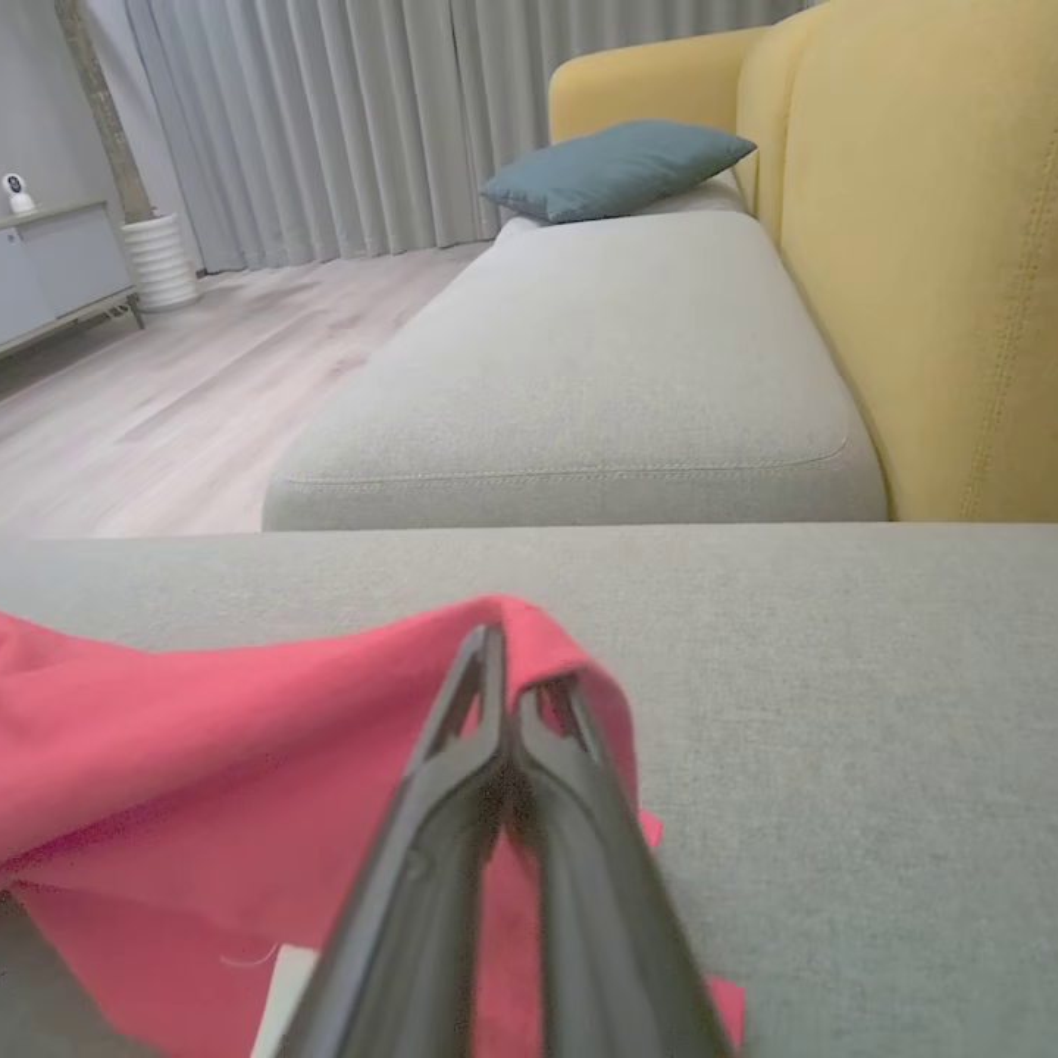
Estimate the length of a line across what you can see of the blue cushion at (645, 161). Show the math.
Real size ≈ 50.0 cm
Endpoints: (504, 206), (729, 135)
Apparent size = √((729 − 504)² + (206 − 135)²) = 236 px
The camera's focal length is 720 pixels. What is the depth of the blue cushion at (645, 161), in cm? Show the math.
Distance from the camera = focal length × real size / apparent size = 720 × 50.0 / 236 = 152.5 cm
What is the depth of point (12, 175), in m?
2.676
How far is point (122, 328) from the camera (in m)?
3.024
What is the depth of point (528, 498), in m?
0.609
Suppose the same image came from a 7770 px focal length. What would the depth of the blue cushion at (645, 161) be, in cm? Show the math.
Distance from the camera = focal length × real size / apparent size = 7770 × 50.0 / 236 = 1646.2 cm
